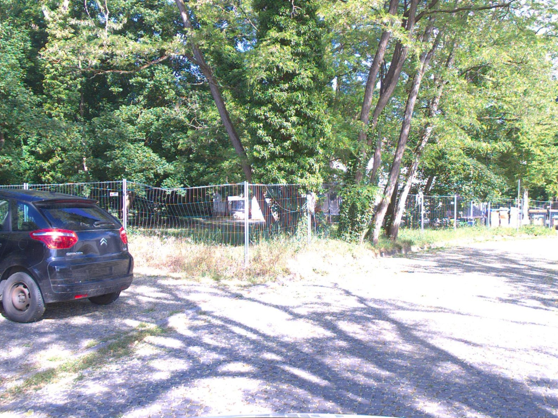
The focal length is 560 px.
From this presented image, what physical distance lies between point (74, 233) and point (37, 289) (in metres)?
0.81

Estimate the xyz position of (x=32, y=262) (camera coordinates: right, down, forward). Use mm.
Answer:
(-3128, 641, 7099)

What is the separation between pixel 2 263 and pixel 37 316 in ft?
2.69

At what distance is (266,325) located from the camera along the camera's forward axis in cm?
737

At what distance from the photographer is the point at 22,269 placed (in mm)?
7454

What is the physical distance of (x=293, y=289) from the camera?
1099 centimetres

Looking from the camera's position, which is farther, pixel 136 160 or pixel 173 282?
pixel 136 160

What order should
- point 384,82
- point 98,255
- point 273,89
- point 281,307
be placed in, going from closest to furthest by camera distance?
1. point 98,255
2. point 281,307
3. point 273,89
4. point 384,82

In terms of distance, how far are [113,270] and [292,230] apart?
925 centimetres

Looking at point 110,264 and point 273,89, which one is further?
point 273,89

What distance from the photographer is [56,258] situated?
7.10 m

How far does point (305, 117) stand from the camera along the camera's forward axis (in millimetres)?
15694

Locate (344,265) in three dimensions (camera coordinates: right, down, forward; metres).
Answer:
(1.77, 1.47, 15.32)

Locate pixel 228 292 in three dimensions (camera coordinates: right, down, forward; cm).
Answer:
(-94, 146, 1039)

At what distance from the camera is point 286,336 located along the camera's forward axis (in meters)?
6.79

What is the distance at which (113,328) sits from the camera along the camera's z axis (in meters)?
7.13

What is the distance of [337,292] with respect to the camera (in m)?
10.4

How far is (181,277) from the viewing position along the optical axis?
12.0 m

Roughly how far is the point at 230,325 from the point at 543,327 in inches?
167

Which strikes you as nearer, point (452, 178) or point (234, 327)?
point (234, 327)

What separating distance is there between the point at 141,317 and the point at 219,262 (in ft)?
15.8

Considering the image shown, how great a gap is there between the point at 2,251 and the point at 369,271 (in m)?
8.85

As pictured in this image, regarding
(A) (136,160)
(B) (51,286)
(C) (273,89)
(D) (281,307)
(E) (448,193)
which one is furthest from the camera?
(A) (136,160)
